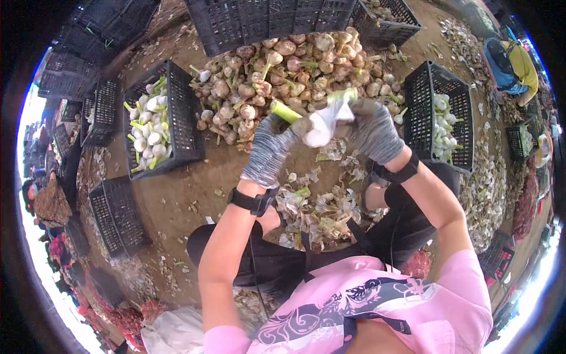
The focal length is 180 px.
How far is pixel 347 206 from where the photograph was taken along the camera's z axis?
70.7cm

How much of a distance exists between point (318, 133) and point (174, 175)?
2.589ft

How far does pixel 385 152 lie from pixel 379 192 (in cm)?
47.1

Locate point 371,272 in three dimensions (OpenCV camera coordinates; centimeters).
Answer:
(15.9, 18.1, 30.0)

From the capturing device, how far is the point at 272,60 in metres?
0.464

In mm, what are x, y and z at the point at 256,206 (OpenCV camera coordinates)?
(-55, 40, 285)

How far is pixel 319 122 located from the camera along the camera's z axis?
0.262m

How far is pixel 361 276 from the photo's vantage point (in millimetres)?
294

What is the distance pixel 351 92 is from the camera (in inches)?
10.30

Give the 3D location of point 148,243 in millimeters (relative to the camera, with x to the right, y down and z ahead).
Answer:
(-932, 406, 859)

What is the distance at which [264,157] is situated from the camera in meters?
0.255

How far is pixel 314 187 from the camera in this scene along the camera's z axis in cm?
75.2

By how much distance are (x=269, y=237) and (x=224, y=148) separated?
432 millimetres

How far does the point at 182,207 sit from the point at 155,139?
0.381 metres

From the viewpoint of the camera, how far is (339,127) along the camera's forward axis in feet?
0.850

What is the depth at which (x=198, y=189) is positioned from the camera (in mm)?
759
